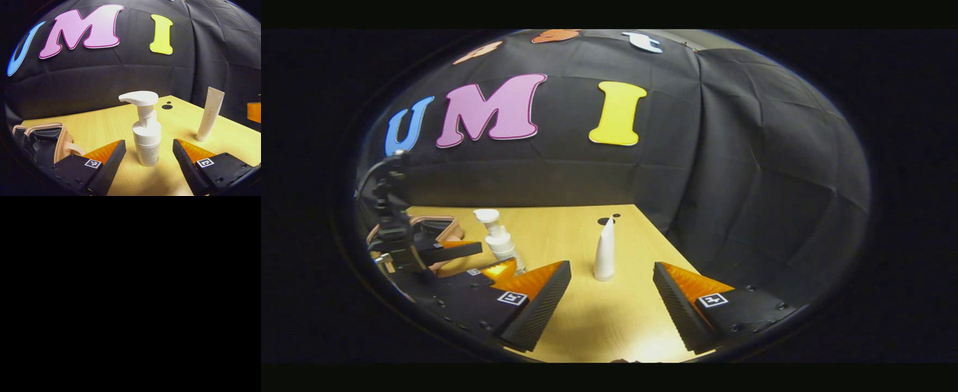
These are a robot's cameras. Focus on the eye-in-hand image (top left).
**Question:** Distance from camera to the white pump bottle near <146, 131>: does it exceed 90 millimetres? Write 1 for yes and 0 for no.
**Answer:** 1

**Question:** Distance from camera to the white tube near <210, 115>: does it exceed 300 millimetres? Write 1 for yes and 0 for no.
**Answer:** 0

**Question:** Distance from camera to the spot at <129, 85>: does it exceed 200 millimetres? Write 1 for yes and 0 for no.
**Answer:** 1

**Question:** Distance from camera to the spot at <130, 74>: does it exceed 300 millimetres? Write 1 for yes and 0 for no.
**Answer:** 1

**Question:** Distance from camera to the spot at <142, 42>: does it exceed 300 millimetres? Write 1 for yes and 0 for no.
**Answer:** 1

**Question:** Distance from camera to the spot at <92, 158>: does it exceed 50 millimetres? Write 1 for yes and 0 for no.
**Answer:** 1

